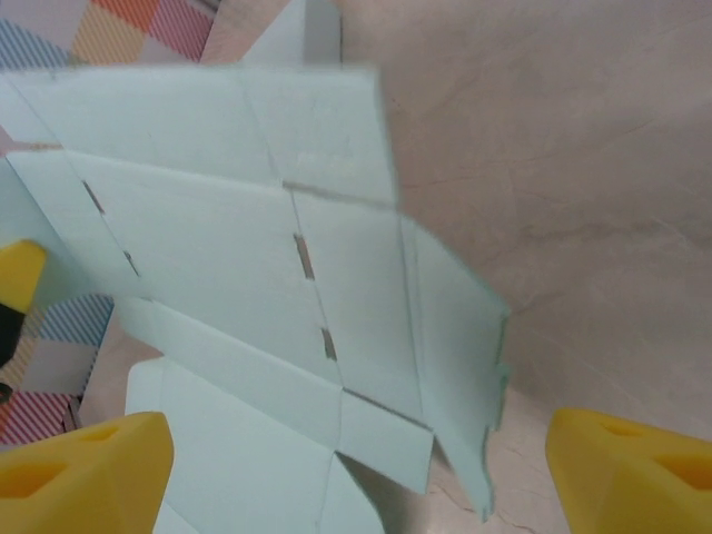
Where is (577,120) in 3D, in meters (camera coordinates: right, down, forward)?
(0.105, -0.068, 0.200)

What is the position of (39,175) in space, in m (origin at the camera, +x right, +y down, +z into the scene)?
(-0.165, -0.049, 0.229)

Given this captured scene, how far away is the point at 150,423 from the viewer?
0.281 ft

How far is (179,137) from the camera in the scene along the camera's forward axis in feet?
0.516

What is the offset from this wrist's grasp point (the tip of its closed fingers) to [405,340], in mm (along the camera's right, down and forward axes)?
(17, -10, 59)

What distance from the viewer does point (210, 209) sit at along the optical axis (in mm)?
173

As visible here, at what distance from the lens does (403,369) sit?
162 mm

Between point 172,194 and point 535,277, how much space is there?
162mm

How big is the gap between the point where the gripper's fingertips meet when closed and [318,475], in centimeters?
15.4

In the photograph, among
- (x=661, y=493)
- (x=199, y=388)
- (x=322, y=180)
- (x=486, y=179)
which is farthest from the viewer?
(x=199, y=388)

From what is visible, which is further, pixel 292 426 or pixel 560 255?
pixel 292 426

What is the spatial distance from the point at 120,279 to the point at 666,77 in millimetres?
299

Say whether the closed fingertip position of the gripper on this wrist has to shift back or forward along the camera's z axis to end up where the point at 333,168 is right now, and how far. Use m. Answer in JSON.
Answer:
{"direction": "forward", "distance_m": 0.034}

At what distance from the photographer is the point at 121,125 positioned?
0.172 m

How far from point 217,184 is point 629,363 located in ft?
0.544

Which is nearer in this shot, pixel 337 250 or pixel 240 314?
pixel 337 250

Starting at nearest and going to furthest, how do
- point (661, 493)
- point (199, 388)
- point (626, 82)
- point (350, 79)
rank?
1. point (661, 493)
2. point (350, 79)
3. point (626, 82)
4. point (199, 388)

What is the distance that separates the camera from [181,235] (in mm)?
199

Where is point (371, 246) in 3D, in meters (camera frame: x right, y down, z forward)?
(0.006, -0.007, 0.136)

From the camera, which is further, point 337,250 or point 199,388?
point 199,388

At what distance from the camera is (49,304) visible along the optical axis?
272mm

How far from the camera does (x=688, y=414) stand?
0.471 feet

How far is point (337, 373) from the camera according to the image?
0.631 ft

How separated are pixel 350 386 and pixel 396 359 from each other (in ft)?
0.130

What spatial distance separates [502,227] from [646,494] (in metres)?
0.163

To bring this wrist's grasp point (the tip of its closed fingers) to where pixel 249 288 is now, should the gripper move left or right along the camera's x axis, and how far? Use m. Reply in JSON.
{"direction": "left", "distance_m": 0.046}

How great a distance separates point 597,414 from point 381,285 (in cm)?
7.3
